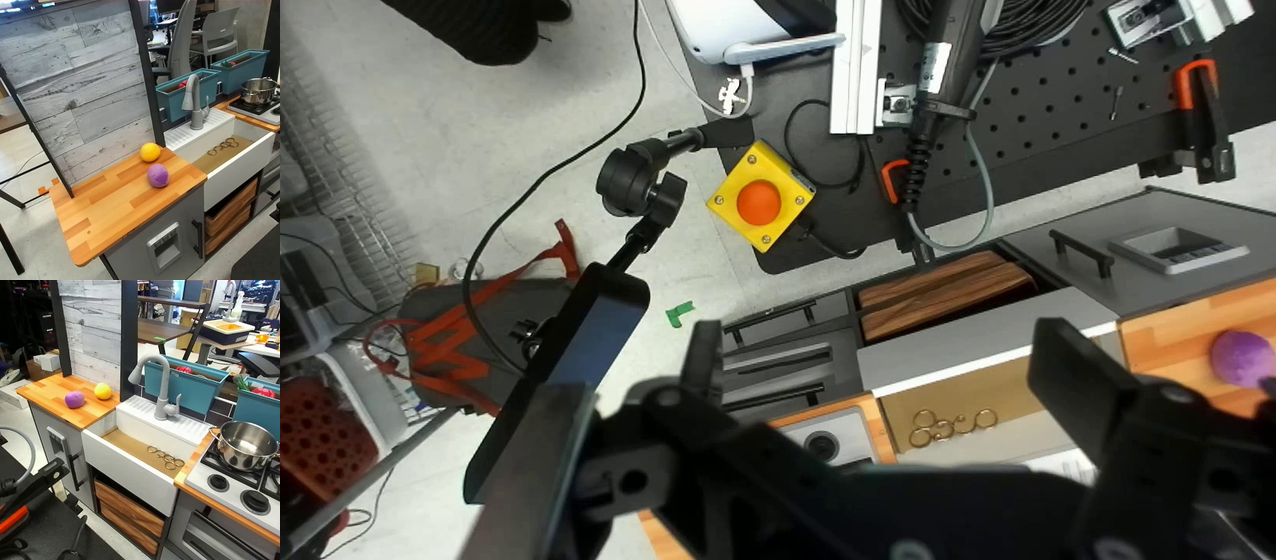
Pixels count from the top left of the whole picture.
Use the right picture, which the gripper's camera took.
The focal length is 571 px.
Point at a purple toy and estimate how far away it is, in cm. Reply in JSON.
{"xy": [1242, 357], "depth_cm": 71.0}
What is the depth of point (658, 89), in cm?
129.7
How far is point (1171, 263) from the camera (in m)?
0.856
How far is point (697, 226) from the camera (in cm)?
134.3
